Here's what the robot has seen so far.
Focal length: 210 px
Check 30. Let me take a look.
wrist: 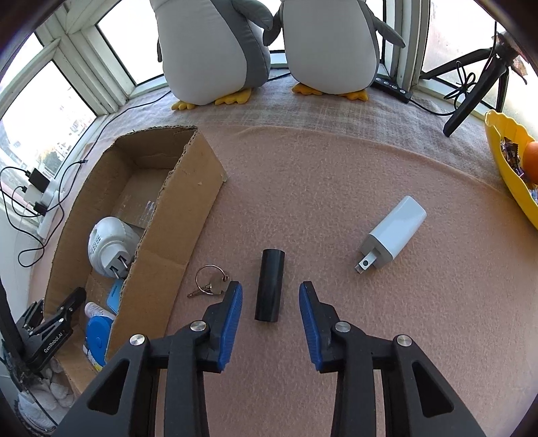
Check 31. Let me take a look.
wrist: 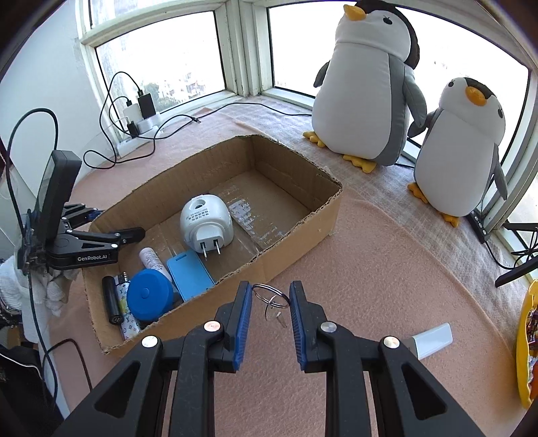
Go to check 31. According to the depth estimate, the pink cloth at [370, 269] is 20.1cm from the camera.
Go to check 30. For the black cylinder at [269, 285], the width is 1.6cm.
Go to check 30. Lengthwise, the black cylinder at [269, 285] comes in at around 5.2cm.
